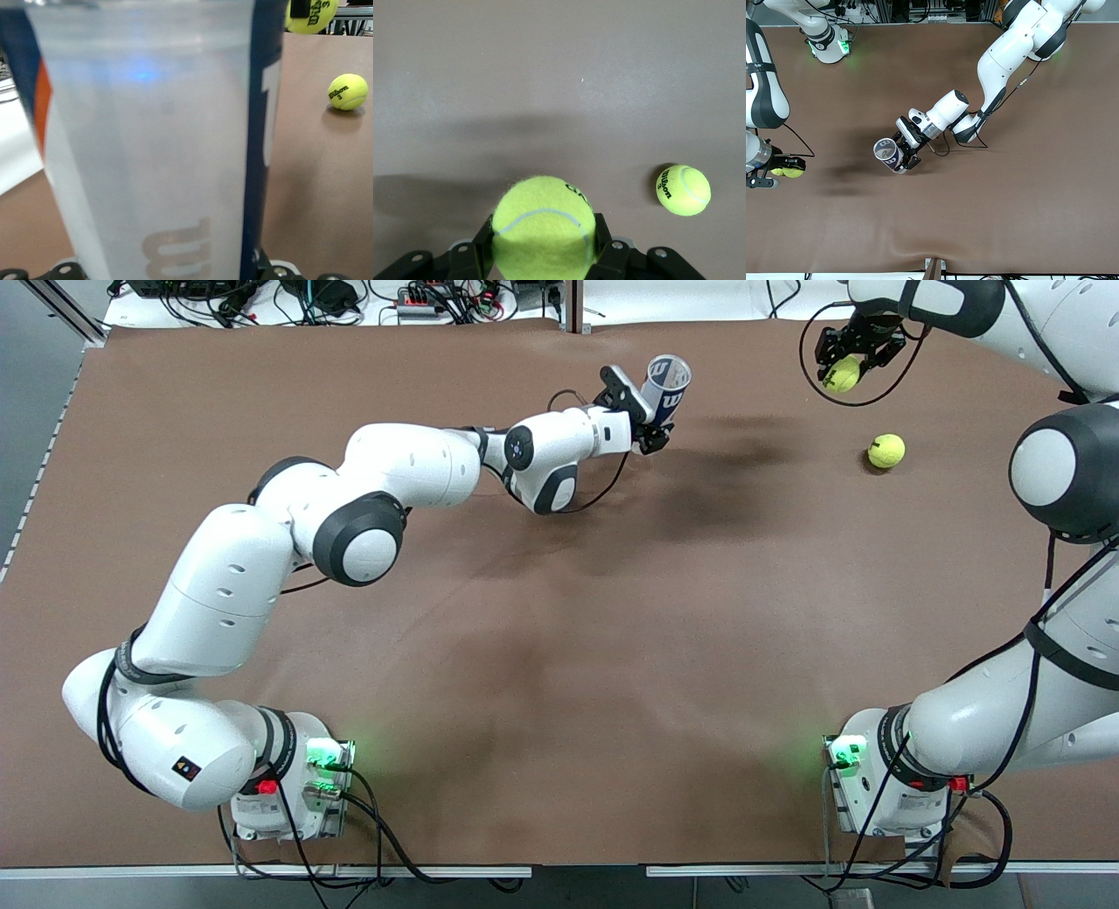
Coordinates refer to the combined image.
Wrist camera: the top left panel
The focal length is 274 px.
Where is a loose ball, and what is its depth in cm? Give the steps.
Pixel: (348, 91)
Edges: (344, 74), (352, 110)
Size in the image = sqrt((352 - 344)^2 + (110 - 74)^2) = 37 px
True size ≈ 7.1 cm
Distance from the camera = focal length * true size / size in the image = 274 * 7.1 / 37 = 52.6 cm
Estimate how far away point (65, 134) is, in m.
0.060
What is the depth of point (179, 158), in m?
0.065
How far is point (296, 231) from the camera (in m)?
0.318
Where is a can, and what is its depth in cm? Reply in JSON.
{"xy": [148, 139], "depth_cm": 6.1}
